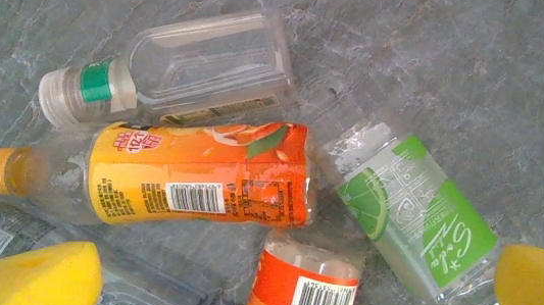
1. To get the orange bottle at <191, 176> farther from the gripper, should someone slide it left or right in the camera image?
left
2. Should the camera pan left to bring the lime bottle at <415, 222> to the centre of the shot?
no
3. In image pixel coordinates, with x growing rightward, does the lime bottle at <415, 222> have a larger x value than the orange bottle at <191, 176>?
yes
